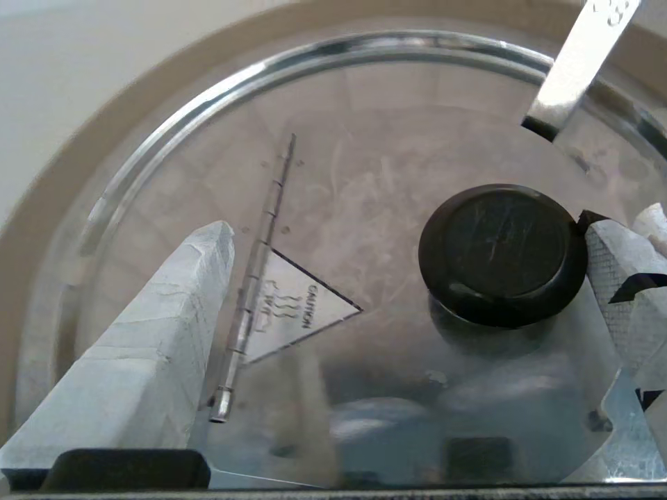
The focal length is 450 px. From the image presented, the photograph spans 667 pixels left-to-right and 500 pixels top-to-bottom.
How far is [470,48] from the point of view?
19.0 cm

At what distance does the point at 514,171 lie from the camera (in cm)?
16.6

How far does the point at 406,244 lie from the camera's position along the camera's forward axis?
15.6 centimetres

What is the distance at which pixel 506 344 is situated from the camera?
0.439 feet

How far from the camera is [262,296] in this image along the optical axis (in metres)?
0.155

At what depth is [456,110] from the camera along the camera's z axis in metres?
0.180

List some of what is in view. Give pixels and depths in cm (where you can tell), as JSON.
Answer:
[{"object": "stainless lid", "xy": [363, 173], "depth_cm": 17.2}, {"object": "hinge", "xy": [253, 278], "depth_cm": 15.9}, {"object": "black knob", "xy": [501, 253]}, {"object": "triangle caution sticker", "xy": [296, 313], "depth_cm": 15.1}]

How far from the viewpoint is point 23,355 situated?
158mm

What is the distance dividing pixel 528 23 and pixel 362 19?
0.074 m

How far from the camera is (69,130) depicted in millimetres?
206

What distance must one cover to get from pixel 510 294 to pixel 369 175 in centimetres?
7.7

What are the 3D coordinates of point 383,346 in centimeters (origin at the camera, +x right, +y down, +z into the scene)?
(1.6, 3.1, 14.2)

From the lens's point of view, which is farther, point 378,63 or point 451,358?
point 378,63

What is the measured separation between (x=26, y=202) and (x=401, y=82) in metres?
0.162

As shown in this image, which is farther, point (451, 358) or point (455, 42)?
point (455, 42)

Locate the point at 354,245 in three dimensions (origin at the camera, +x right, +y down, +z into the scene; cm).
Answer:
(0.8, -0.2, 16.0)

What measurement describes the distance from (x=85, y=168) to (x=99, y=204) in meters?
0.022
